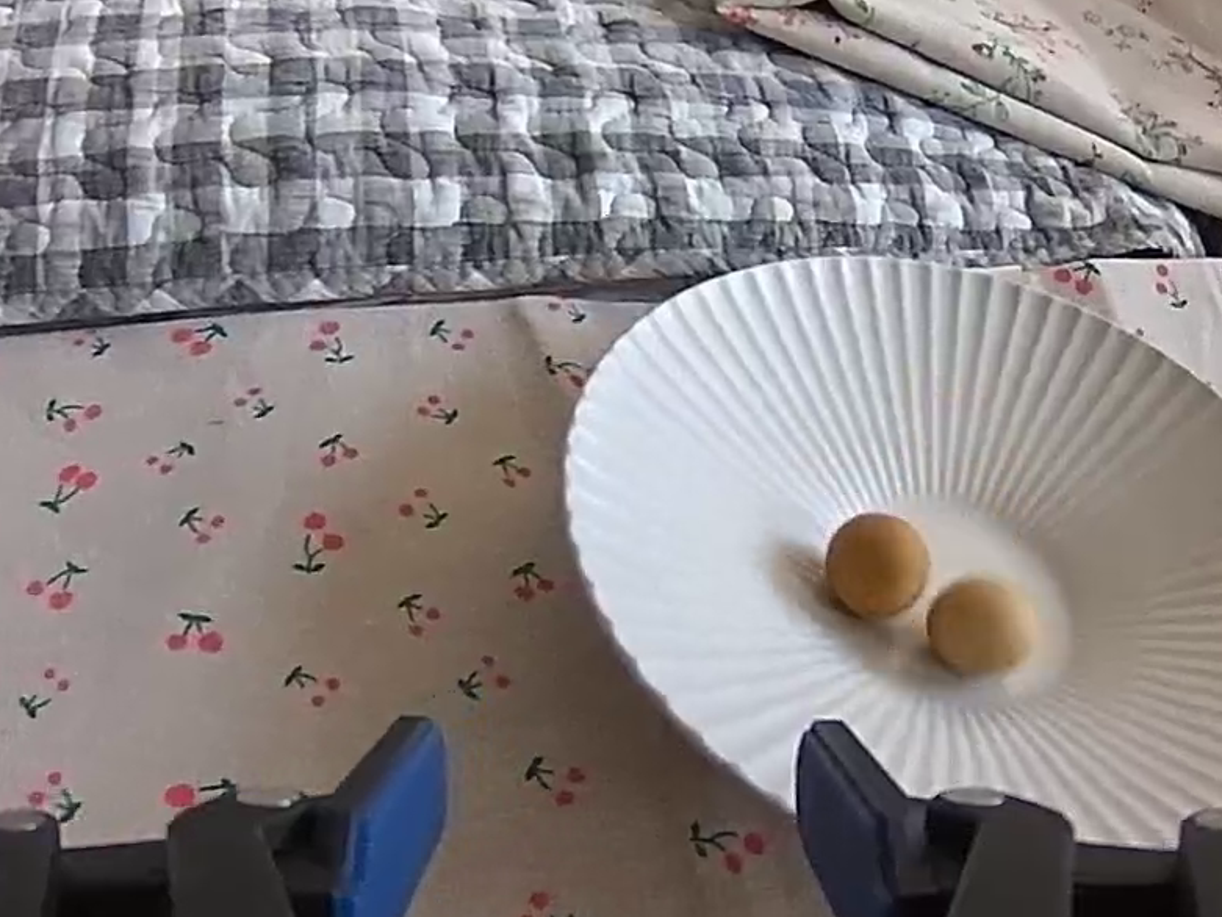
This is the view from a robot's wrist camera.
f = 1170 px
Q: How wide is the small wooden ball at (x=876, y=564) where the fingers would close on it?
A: About 2.7 cm.
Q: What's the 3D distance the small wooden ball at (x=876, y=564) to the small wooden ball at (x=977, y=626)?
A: About 3.0 cm.
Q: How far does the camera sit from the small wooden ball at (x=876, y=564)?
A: About 29.2 cm.
